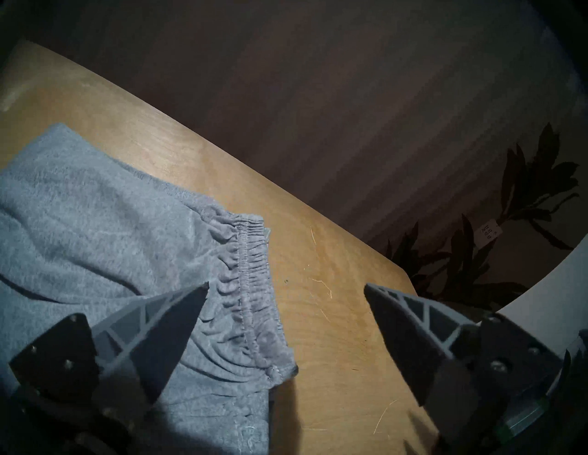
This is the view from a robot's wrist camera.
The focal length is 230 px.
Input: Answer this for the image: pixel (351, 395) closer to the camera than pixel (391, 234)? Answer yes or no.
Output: yes
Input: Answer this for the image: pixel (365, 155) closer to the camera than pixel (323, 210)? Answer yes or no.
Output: yes
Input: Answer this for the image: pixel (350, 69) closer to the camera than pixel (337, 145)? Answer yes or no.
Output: yes
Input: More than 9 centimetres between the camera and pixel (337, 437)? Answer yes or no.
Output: yes
